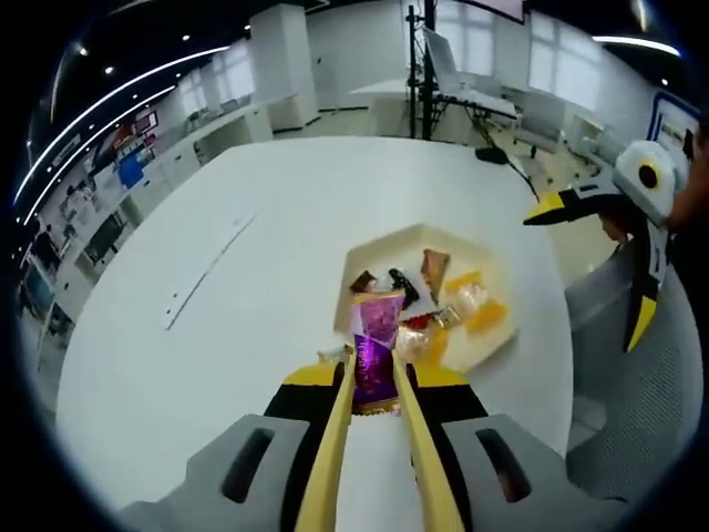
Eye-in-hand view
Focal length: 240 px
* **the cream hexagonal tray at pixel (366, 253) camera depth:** 30.9cm
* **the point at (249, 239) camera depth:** 38.8cm
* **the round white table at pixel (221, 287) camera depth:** 31.7cm
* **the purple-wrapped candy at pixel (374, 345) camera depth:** 13.6cm
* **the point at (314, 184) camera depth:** 49.6cm
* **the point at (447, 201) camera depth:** 41.6cm
